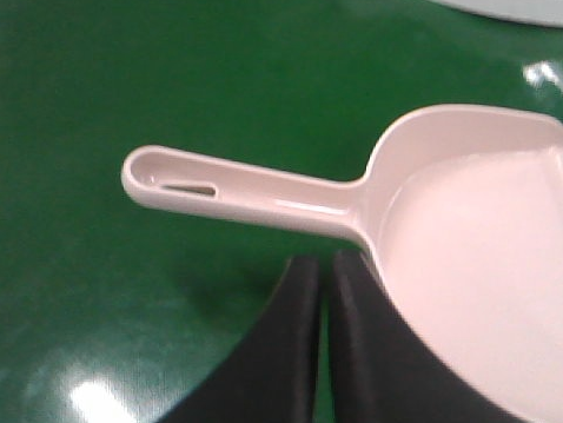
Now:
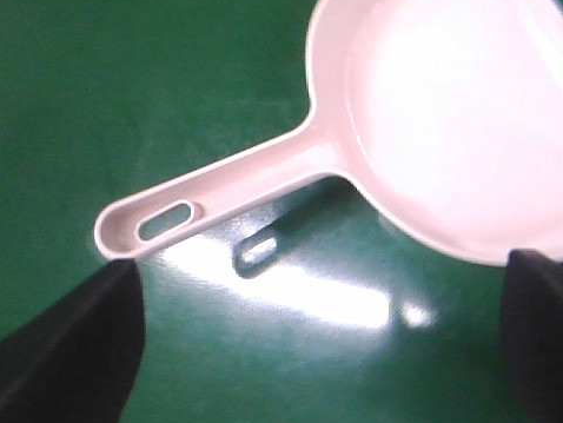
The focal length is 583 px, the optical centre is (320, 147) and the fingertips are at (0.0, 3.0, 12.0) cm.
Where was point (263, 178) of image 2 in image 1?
[286, 205]
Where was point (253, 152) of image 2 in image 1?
[293, 180]
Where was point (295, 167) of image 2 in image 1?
[320, 213]
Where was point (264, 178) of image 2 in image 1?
[287, 206]
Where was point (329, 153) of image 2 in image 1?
[354, 219]
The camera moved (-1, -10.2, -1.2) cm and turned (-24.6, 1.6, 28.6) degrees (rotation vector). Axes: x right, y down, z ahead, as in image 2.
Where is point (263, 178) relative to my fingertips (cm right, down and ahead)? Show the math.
Same point in image 1: (286, 205)
Lens distortion: small
With the camera's turn undone = (286, 205) rotated by (24.6, -1.6, -28.6) degrees = (238, -28)
Parallax in y = -28 − 178 = -206 px
Pixels from centre = -28 − 147 = -175 px
Depth = (focal length × move down − pixels from centre × move ahead) / parallax = (583 × (-10.2) − (-175) × (-1.2)) / (-206) = (-5946.6 − 210) / (-206) = -6156.6 / (-206) = 29.9 cm
Right of the camera = (x − centre x) × depth / focal length = (263 − 320) × 29.9 / 583 = -2.9 cm
Down from the camera = (y − centre y) × depth / focal length = (178 − 147) × 29.9 / 583 = 1.6 cm
From the fingertips = (right, down, depth) − fingertips = (-2.9, 1.6, 29.9) − (0.0, 3.0, 12.0) = (-2.9, -1.4, 17.9) cm
Would closing now pinch that exact spot? no
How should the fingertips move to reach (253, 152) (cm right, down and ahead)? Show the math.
Same point in image 1: (293, 180)
Lens distortion: small
With the camera's turn undone = (293, 180) rotated by (24.6, -1.6, -28.6) degrees = (230, -56)
Parallax in y = -56 − 152 = -208 px
Pixels from centre = -56 − 147 = -203 px
Depth = (focal length × move down − pixels from centre × move ahead) / parallax = (583 × (-10.2) − (-203) × (-1.2)) / (-208) = (-5946.6 − 243.6) / (-208) = -6190.2 / (-208) = 29.8 cm
Right of the camera = (x − centre x) × depth / focal length = (253 − 320) × 29.8 / 583 = -3.4 cm
Down from the camera = (y − centre y) × depth / focal length = (152 − 147) × 29.8 / 583 = 0.3 cm
From the fingertips = (right, down, depth) − fingertips = (-3.4, 0.3, 29.8) − (0.0, 3.0, 12.0) = (-3.4, -2.7, 17.8) cm
Would closing now pinch that exact spot? no
